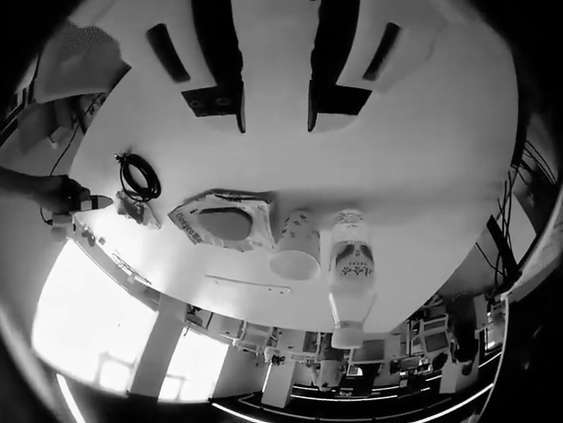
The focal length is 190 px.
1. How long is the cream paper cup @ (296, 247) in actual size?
approx. 9.7 centimeters
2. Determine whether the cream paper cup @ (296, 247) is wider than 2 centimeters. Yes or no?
yes
